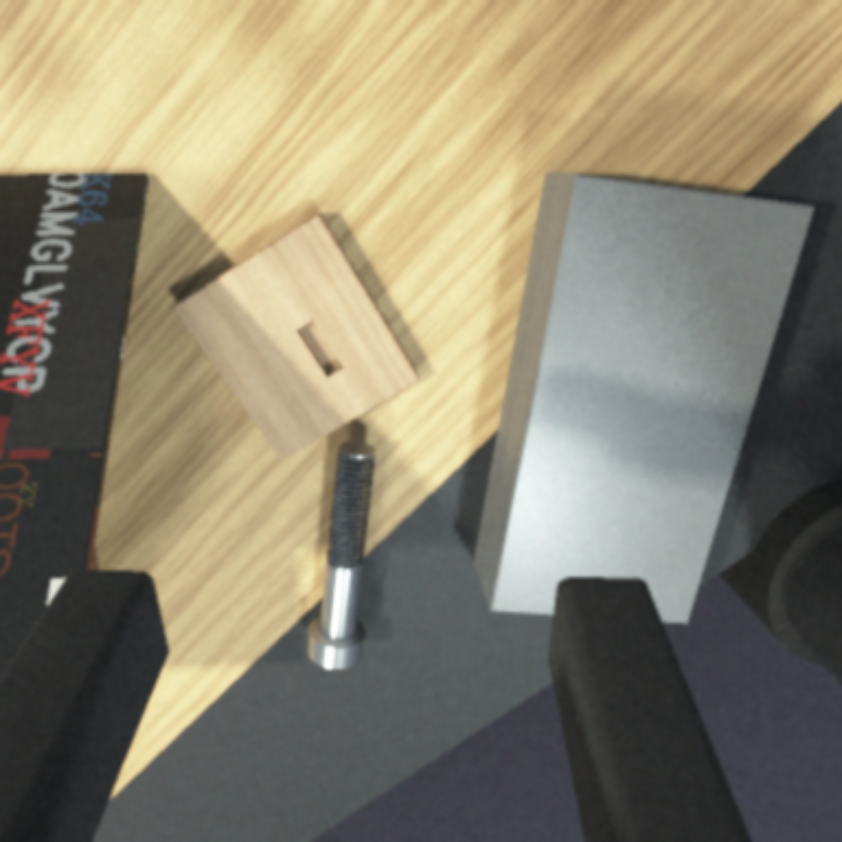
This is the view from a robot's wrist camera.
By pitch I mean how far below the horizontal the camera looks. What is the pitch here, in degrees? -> ~69°
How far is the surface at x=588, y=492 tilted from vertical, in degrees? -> ~90°
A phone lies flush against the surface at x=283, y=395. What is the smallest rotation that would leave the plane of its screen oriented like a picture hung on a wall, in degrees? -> ~90°
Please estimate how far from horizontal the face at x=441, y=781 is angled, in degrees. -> ~90°
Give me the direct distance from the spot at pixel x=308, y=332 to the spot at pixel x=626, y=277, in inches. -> ~4.6 inches
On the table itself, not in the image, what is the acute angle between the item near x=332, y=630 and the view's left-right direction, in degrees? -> ~82°
